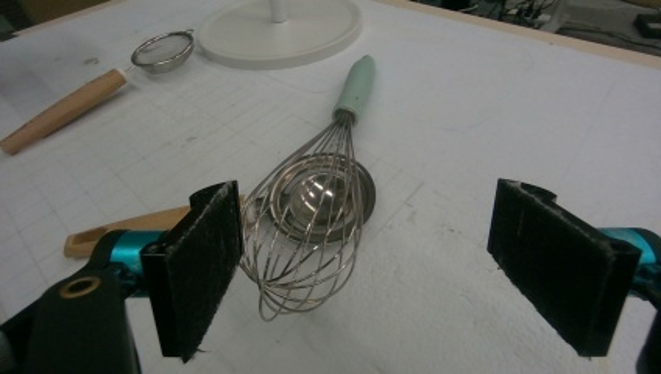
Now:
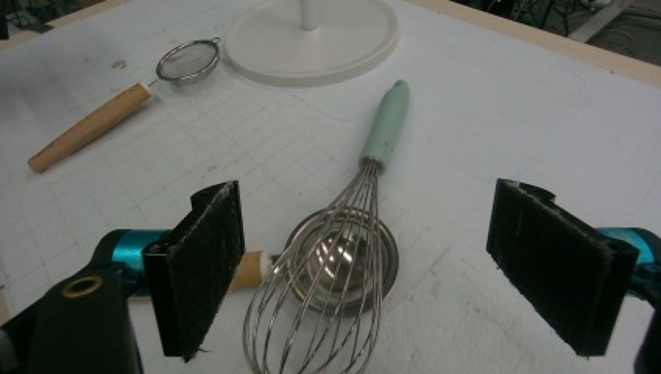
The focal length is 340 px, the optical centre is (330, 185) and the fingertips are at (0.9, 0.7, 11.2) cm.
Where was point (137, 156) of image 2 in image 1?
[115, 134]
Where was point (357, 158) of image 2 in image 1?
[331, 120]
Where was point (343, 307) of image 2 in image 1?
[327, 236]
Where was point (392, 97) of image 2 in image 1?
[359, 67]
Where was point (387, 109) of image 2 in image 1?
[355, 75]
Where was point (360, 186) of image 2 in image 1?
[335, 136]
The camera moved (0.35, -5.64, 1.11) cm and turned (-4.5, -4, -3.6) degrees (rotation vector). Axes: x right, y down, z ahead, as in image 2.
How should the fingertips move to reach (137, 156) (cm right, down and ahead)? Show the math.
Match in image 1: (115, 134)
Lens distortion: small
With the camera's turn undone = (115, 134) rotated by (4.5, 4, 3.6) degrees = (148, 97)
Disparity in y = 97 − 156 = -59 px
Pixels from centre = 97 − 185 = -88 px
Depth = (focal length × move down − pixels from centre × move ahead) ÷ disparity = (340 × (-5.64) − (-88) × 1.11) ÷ (-59) = (-1917.6 − (-97.68)) ÷ (-59) = -1819.92 ÷ (-59) = 30.8 cm
Right of the camera = (x − centre x) × depth ÷ focal length = (137 − 330) × 30.8 ÷ 340 = -17.5 cm
Down from the camera = (y − centre y) × depth ÷ focal length = (156 − 185) × 30.8 ÷ 340 = -2.6 cm
Offset = (right, down, depth) − fingertips = (-17.5, -2.6, 30.8) − (0.9, 0.7, 11.2) = (-18.4, -3.3, 19.6) cm
Between the fingers? no
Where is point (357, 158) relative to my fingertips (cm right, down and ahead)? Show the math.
Match in image 1: (331, 120)
Lens distortion: small
With the camera's turn undone = (331, 120) rotated by (4.5, 4, 3.6) degrees = (360, 93)
Disparity in y = 93 − 158 = -65 px
Pixels from centre = 93 − 185 = -92 px
Depth = (focal length × move down − pixels from centre × move ahead) ÷ disparity = (340 × (-5.64) − (-92) × 1.11) ÷ (-65) = (-1917.6 − (-102.12)) ÷ (-65) = -1815.48 ÷ (-65) = 27.9 cm
Right of the camera = (x − centre x) × depth ÷ focal length = (357 − 330) × 27.9 ÷ 340 = 2.2 cm
Down from the camera = (y − centre y) × depth ÷ focal length = (158 − 185) × 27.9 ÷ 340 = -2.2 cm
Offset = (right, down, depth) − fingertips = (2.2, -2.2, 27.9) − (0.9, 0.7, 11.2) = (1.3, -2.9, 16.7) cm
Between the fingers? no
